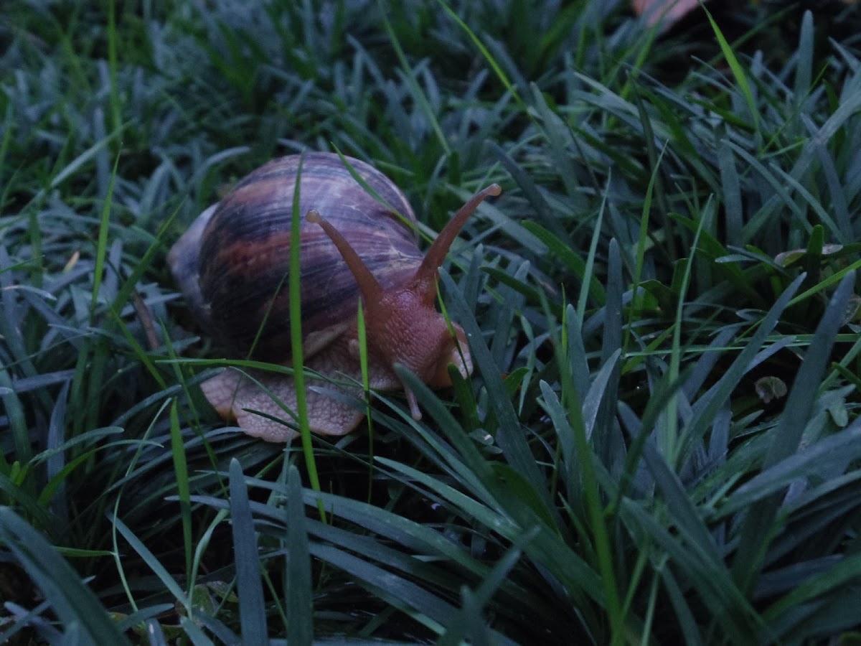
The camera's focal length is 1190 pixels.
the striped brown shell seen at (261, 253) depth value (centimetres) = 25
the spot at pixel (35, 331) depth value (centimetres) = 26
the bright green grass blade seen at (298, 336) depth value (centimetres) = 20
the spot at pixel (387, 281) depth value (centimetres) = 25
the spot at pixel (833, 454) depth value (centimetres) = 18
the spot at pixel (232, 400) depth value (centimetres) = 24
